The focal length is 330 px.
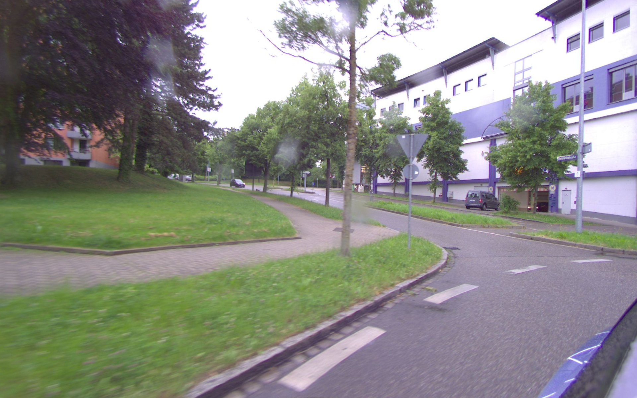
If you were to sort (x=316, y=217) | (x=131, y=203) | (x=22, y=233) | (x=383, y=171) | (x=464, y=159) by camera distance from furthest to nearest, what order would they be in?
(x=383, y=171) > (x=464, y=159) > (x=316, y=217) > (x=131, y=203) > (x=22, y=233)

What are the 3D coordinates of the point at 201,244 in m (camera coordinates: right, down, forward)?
(-2.56, 1.07, 7.49)

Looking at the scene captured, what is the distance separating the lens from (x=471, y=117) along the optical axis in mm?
40814

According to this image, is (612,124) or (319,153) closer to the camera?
(319,153)

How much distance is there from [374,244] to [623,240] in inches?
353

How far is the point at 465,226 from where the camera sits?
53.7ft

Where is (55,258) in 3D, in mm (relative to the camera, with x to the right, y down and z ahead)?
(-4284, 1005, 5445)

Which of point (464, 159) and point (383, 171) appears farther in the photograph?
point (383, 171)

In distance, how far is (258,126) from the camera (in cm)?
3860

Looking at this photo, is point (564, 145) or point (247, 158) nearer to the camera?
point (564, 145)

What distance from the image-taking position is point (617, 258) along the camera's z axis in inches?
344

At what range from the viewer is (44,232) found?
21.3 feet

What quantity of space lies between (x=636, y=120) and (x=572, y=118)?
4.86 m

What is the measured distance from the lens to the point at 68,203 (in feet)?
36.4

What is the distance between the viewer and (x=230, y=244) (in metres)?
7.86

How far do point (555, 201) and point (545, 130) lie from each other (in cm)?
1036

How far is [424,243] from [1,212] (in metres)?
10.5

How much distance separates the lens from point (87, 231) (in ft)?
22.5

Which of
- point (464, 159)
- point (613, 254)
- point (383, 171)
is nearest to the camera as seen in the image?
point (613, 254)

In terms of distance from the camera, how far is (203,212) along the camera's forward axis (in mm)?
11182

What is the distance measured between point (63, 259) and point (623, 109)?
3588cm

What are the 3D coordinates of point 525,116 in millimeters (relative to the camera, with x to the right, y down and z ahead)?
(16151, -5806, 25219)

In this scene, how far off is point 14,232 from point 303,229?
308 inches
